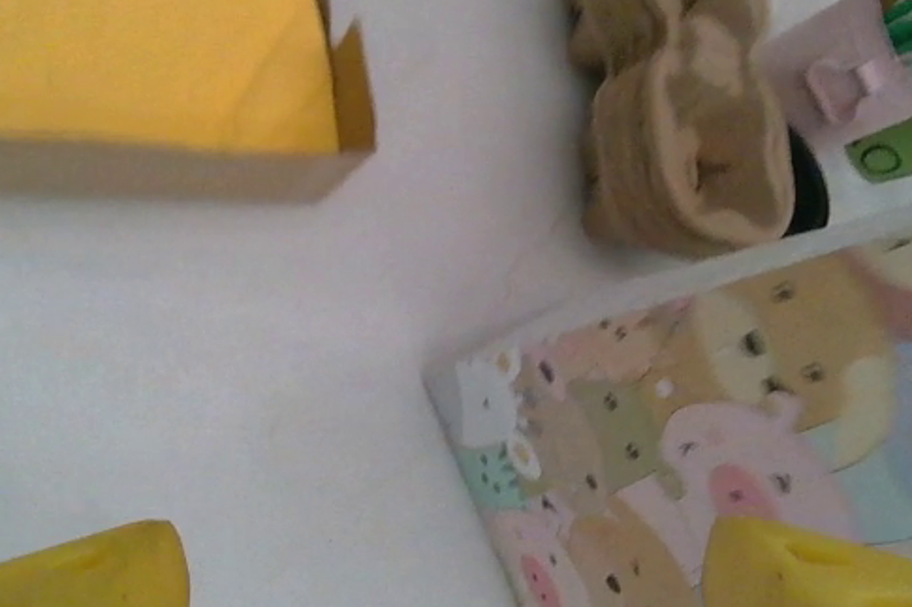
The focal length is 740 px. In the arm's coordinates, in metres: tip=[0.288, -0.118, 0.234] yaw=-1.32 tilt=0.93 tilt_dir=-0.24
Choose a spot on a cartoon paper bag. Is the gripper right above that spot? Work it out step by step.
Cartoon paper bag: pixel (713, 455)
Where the gripper would land: (125, 548)
Offset right in the image ≈ 0.129 m
Offset up in the image ≈ 0.025 m
Image right, in the arm's axes = (cos(yaw), sin(yaw)) = (cos(-1.32), sin(-1.32)) = (0.248, -0.969)
Image up, in the arm's axes = (-sin(yaw), cos(yaw)) = (0.969, 0.248)
Move = offset right · image right + offset up · image up = 0.129 · (0.248, -0.969) + 0.025 · (0.969, 0.248) = (0.056, -0.119) m
New position = tip + move = (0.288, -0.118) + (0.056, -0.119) = (0.344, -0.237) m
Distance to move = √(0.056² + (-0.119)²) = 0.132 m
Lined up (within 0.02 m)? 0.132 ≥ 0.02, so no
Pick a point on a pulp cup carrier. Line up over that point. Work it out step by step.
Pulp cup carrier: pixel (666, 79)
Where the gripper would land: (125, 548)
Offset right in the image ≈ 0.229 m
Offset up in the image ≈ 0.232 m
Image right, in the arm's axes = (cos(yaw), sin(yaw)) = (cos(-1.32), sin(-1.32)) = (0.248, -0.969)
Image up, in the arm's axes = (-sin(yaw), cos(yaw)) = (0.969, 0.248)
Move = offset right · image right + offset up · image up = 0.229 · (0.248, -0.969) + 0.232 · (0.969, 0.248) = (0.282, -0.164) m
New position = tip + move = (0.288, -0.118) + (0.282, -0.164) = (0.570, -0.282) m
Distance to move = √(0.282² + (-0.164)²) = 0.326 m
Lined up to begin with (within 0.02 m)? 0.326 ≥ 0.02, so no
